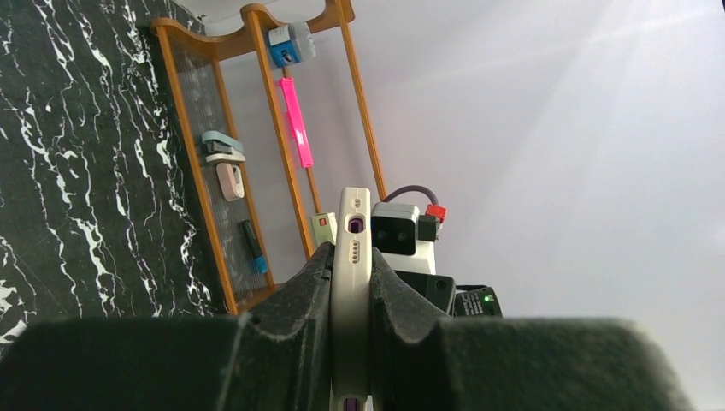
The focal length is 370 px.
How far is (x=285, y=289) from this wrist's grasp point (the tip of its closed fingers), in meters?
0.056

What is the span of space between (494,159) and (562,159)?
130mm

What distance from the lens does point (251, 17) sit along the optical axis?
58.0cm

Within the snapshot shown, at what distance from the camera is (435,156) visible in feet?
2.485

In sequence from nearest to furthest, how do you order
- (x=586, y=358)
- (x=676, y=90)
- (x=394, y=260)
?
(x=586, y=358)
(x=394, y=260)
(x=676, y=90)

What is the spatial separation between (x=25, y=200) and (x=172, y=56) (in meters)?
0.343

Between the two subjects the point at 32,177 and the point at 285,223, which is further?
the point at 285,223

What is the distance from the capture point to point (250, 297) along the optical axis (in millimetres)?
680

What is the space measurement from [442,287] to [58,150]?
0.395m

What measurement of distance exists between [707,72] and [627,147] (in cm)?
18.4

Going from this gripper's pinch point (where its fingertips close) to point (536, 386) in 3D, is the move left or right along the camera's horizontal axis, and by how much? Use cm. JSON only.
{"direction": "right", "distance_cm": 1.7}

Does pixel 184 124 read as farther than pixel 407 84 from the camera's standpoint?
No

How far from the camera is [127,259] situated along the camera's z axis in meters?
0.426

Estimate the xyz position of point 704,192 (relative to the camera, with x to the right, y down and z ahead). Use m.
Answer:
(0.658, -0.032, 0.688)

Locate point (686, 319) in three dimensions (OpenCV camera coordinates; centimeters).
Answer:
(64.8, 21.7, 71.6)

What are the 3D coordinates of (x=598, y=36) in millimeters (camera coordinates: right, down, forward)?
(461, -327, 693)

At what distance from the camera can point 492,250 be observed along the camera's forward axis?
29.82 inches

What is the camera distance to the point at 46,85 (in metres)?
0.371

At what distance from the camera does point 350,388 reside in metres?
0.104

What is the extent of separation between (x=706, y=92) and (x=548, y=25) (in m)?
0.310

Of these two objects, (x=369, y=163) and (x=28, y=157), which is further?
(x=369, y=163)

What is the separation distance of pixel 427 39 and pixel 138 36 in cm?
51.1

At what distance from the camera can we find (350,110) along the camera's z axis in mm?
763

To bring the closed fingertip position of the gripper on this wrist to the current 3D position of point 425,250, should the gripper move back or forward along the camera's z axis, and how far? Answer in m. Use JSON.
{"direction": "forward", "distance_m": 0.180}

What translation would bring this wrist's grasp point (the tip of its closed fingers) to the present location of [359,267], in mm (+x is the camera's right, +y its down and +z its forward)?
(3, 0, -37)

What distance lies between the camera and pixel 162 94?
56.3cm

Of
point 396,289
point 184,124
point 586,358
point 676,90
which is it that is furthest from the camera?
point 676,90
